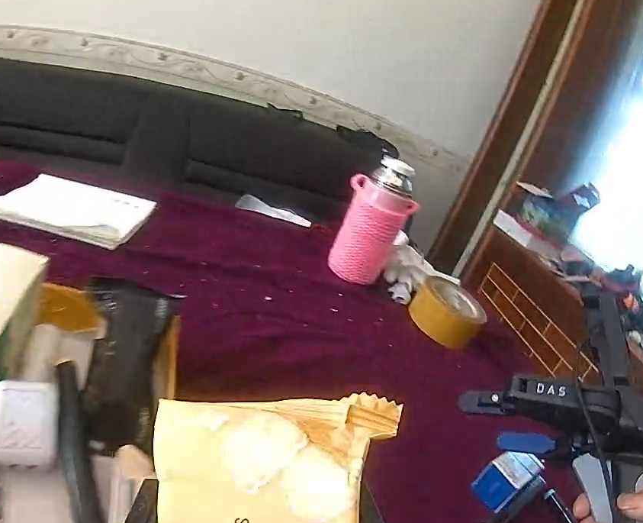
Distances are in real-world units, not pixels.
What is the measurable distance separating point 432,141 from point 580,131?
2.129 ft

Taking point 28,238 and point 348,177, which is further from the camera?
point 348,177

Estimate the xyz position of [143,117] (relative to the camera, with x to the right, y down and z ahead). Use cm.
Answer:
(-53.6, -48.1, 137.2)

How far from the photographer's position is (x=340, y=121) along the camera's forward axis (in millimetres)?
1808

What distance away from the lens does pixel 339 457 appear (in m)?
0.101

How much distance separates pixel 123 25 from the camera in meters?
1.424

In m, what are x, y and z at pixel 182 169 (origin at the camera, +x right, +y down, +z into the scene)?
(-0.425, -0.306, 1.426)

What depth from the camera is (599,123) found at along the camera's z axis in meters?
1.508

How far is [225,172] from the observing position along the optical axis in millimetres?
1504

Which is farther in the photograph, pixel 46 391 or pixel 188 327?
pixel 188 327

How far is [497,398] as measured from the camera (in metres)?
0.312

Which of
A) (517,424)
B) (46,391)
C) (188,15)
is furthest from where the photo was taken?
(188,15)

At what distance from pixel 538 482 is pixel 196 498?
0.407 meters

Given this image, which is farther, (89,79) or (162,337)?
(89,79)

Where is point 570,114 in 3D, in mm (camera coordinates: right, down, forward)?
(907, -578, 1483)

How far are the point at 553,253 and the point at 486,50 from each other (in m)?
0.977

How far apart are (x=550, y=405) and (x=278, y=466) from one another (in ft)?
0.777

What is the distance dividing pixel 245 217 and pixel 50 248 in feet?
1.131

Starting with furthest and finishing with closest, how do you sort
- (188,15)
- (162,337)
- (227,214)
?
1. (188,15)
2. (227,214)
3. (162,337)

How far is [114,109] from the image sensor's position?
4.397 ft

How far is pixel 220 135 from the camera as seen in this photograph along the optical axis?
1490 millimetres

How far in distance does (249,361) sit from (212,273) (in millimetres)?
159

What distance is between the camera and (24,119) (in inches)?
48.10
